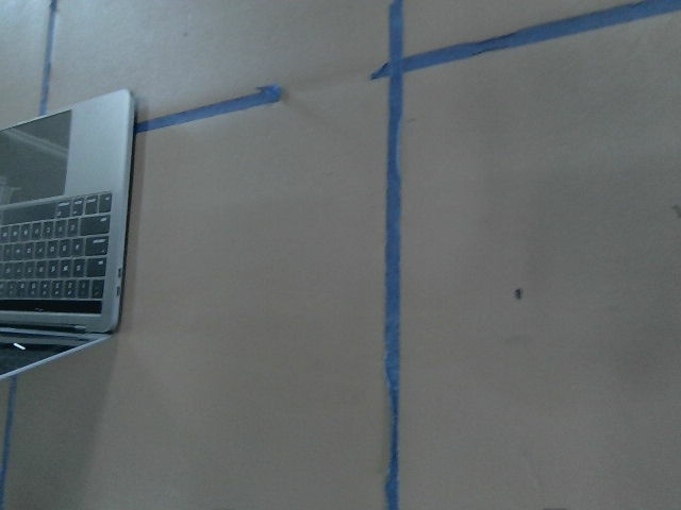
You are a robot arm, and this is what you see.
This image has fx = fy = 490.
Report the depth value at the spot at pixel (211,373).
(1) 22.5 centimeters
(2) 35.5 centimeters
2
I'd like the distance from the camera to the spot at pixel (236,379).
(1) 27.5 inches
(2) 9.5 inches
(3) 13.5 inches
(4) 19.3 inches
3
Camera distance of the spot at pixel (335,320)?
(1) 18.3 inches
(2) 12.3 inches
2
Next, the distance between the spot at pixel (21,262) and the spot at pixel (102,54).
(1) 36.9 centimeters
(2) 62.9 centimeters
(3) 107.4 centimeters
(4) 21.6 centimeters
4
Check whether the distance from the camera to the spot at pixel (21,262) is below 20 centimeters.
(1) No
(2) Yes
1
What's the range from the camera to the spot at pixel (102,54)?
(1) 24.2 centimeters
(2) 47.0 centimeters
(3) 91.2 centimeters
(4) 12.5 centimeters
2
